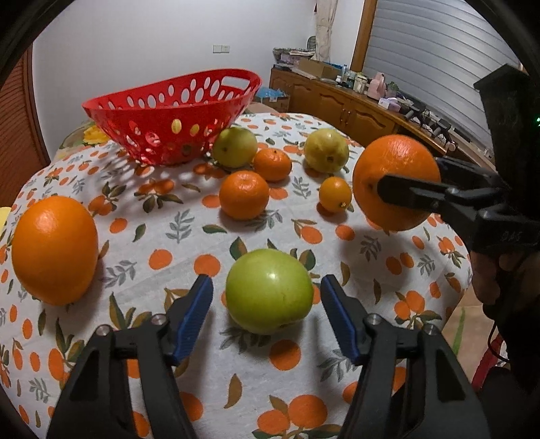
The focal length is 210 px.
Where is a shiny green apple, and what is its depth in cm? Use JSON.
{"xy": [269, 289], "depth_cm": 9.7}
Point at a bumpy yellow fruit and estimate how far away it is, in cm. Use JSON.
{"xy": [326, 150], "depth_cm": 22.7}
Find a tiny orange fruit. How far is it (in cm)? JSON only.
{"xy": [335, 194], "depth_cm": 19.2}
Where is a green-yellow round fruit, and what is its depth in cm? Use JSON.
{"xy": [235, 146], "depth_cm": 21.3}
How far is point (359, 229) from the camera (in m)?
0.202
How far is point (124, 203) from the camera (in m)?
0.184
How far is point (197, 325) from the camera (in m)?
0.084
